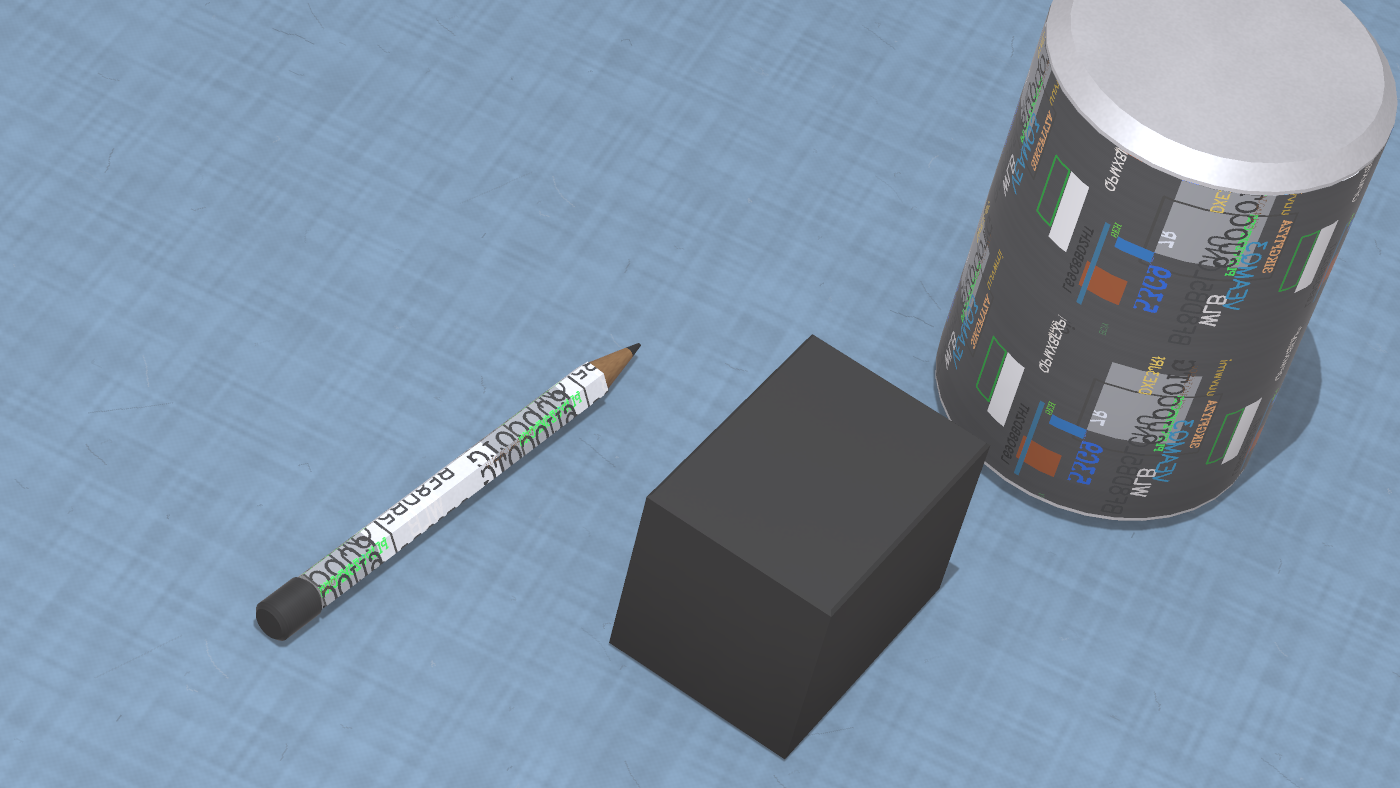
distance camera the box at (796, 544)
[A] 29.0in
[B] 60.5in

[A]

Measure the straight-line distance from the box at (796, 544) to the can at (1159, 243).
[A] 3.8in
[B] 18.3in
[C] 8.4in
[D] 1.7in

[A]

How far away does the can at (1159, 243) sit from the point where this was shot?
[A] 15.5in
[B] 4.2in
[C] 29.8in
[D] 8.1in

[C]

